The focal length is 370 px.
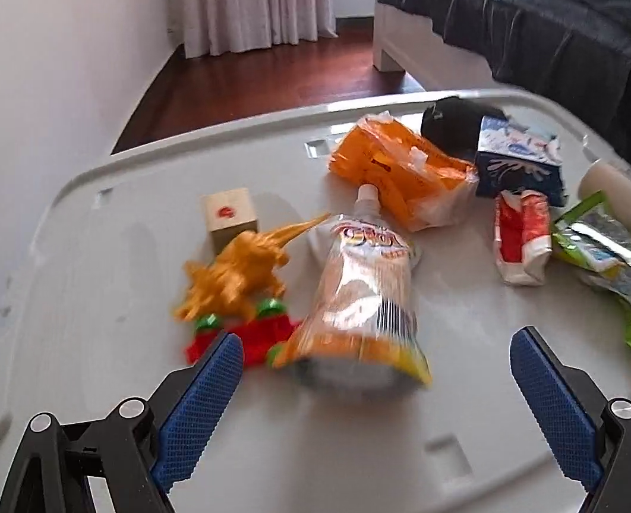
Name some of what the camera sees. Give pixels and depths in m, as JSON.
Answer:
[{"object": "white cylinder", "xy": [625, 201], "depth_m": 0.203}, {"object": "golden dinosaur toy", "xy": [239, 274], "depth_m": 0.217}, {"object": "blue-and-white carton", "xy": [519, 161], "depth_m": 0.242}, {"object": "orange plastic bag", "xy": [400, 167], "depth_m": 0.252}, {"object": "red-and-white wrapper", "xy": [522, 232], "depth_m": 0.220}, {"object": "wooden block", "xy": [227, 214], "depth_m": 0.245}]

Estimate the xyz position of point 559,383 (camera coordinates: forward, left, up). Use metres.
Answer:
(0.070, -0.058, -0.032)

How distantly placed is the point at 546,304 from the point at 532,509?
135mm

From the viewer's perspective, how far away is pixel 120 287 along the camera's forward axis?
251 millimetres

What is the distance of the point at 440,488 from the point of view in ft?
0.473

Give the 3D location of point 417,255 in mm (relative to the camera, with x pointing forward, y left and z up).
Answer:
(244, -70, 1)

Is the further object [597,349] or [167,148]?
[167,148]

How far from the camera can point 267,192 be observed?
0.305 m

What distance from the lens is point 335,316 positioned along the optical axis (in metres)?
0.159

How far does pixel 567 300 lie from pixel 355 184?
190 millimetres

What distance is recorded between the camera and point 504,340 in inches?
7.61

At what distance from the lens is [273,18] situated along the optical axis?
5.204ft

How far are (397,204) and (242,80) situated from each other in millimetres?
1436

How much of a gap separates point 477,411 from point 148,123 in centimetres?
142.7

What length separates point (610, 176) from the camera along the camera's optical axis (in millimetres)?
216

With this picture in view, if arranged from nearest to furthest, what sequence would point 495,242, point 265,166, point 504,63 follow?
point 495,242
point 265,166
point 504,63

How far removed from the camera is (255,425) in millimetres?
179

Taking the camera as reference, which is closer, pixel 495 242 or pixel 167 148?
pixel 495 242
